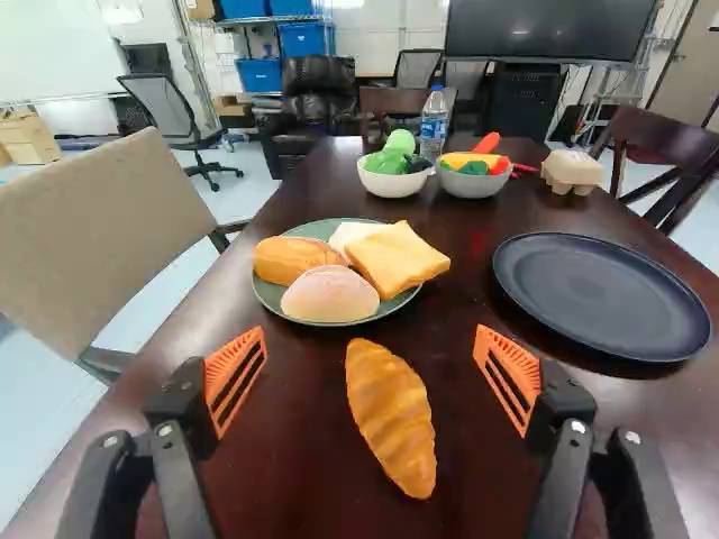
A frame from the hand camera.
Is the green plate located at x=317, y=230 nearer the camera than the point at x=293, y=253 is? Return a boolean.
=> False
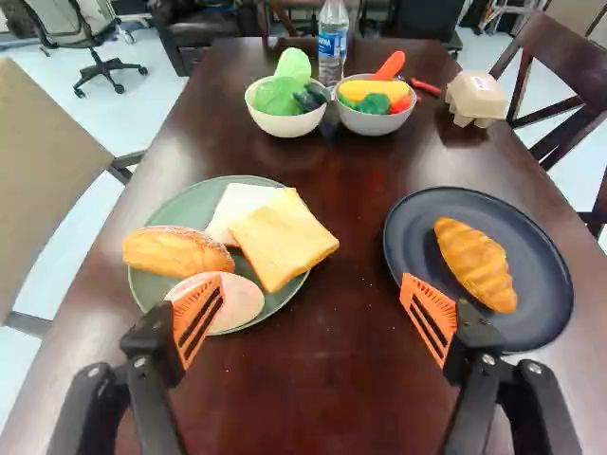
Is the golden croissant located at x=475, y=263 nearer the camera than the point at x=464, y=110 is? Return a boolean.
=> True
